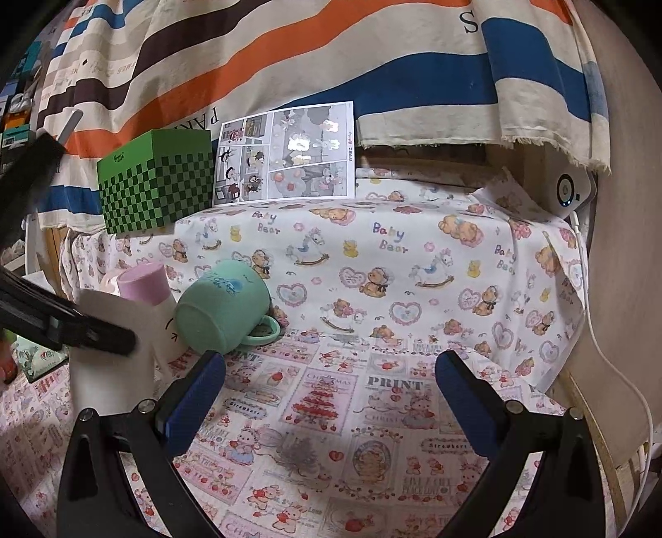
Find which of the spot at (322, 486) and the spot at (396, 272) lies farther from the camera.
Answer:
spot at (396, 272)
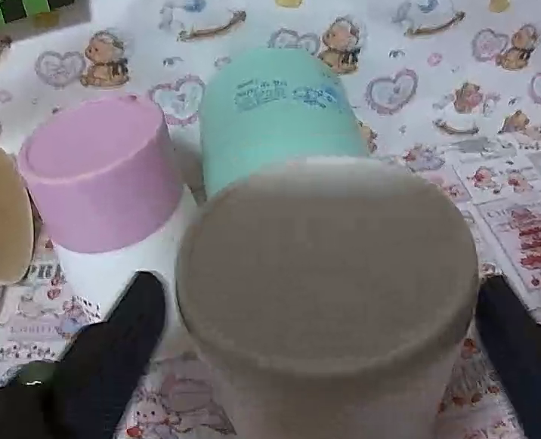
Find which of the spot at (58, 189) and the spot at (233, 361) lies farther from the camera.
Answer:
spot at (58, 189)
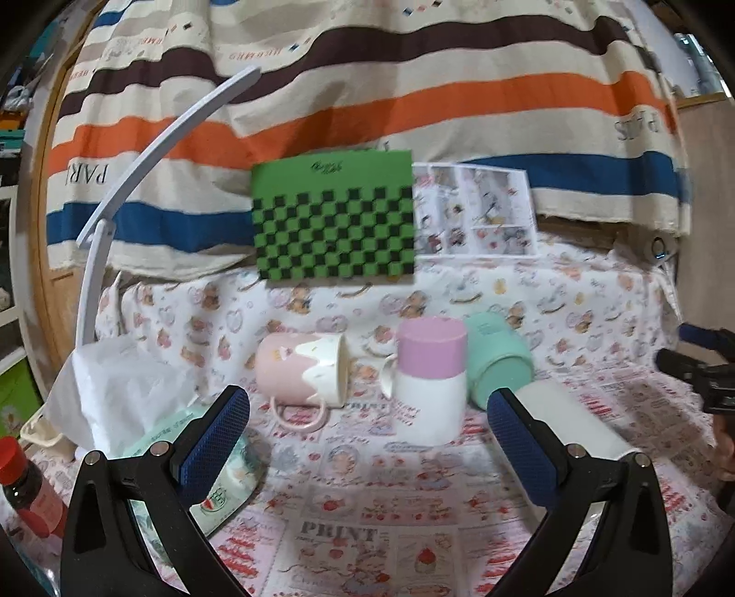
Find which of the spot at (160, 321) and the spot at (579, 284) lies farther from the camera.
Answer:
spot at (160, 321)
